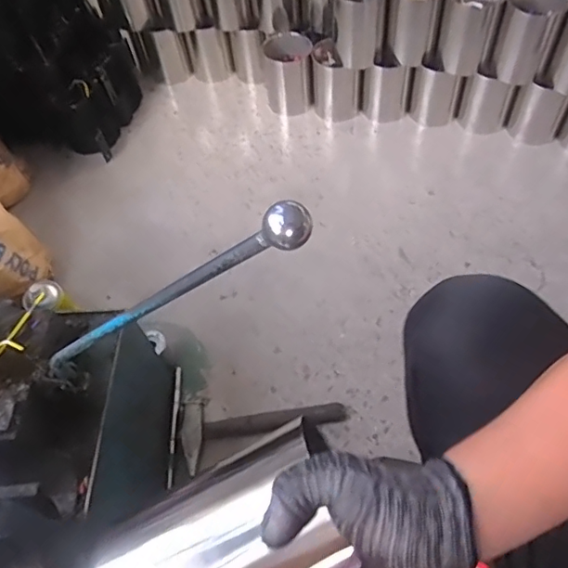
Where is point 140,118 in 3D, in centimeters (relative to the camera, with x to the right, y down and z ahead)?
(-38.6, -44.8, 142.6)

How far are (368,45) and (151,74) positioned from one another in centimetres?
63.8

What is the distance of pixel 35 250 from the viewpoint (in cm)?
107.7

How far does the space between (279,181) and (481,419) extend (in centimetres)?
86.7

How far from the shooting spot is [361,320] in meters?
1.031

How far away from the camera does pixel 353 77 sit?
1270 mm

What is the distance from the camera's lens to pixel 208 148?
1.330 meters

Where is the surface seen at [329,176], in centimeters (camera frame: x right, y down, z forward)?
(11.0, -25.6, 124.6)

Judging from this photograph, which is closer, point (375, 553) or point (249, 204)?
point (375, 553)

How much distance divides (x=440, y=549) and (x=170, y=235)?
97.9 cm

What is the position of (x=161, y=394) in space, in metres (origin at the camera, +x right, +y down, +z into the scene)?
(-0.205, 0.186, 0.914)

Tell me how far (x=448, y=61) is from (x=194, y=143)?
0.647 metres

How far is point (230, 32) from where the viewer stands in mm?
1360

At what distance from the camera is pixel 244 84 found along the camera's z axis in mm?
1468

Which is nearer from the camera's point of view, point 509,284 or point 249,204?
point 509,284

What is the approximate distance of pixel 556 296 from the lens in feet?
3.587

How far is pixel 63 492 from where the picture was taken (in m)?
0.633

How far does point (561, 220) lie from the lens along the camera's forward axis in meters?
1.081

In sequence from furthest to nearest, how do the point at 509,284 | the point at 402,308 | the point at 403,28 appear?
the point at 403,28, the point at 402,308, the point at 509,284

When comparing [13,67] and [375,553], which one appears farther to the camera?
[13,67]

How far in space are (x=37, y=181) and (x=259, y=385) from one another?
76.4cm

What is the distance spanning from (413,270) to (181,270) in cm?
50.1

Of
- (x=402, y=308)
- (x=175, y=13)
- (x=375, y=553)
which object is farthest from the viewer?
(x=175, y=13)
